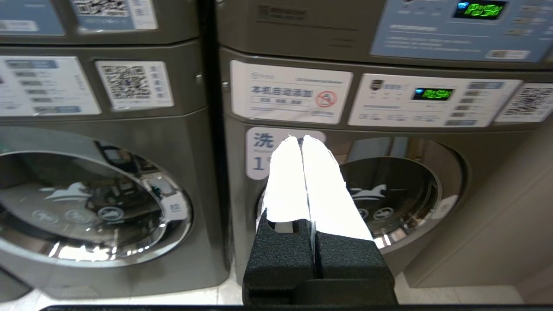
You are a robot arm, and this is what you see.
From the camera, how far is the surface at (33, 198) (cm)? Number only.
64
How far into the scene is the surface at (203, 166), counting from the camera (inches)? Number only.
25
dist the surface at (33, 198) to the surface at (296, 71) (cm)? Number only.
66
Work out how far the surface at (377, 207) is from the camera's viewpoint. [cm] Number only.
75
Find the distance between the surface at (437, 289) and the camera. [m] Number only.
1.20
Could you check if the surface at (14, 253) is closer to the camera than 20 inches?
No.
